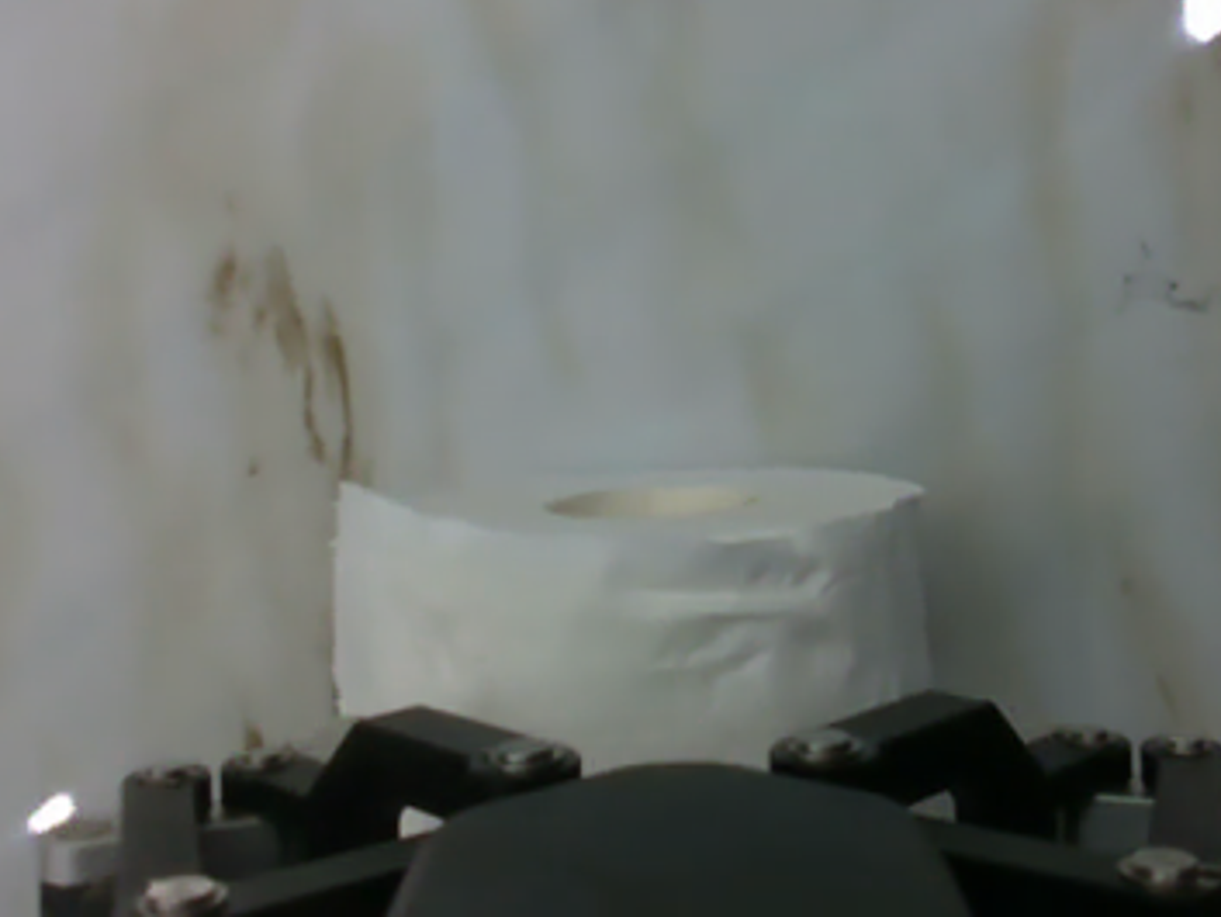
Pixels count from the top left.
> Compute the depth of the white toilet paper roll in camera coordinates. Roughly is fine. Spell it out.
Two hundred forty-six millimetres.
